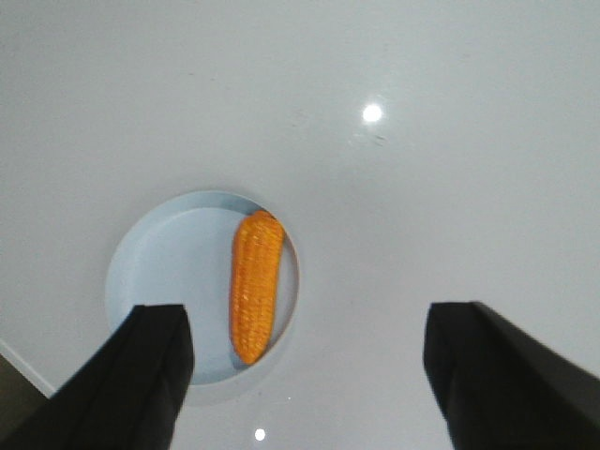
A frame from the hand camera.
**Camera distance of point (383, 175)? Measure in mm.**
471 mm.

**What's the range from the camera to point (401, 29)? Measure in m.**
0.513 m.

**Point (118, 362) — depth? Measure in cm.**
8.8 cm.

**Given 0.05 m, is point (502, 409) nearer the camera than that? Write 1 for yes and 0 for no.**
0

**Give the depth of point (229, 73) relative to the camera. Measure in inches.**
20.1 in.

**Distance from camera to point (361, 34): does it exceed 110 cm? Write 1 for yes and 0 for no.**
0

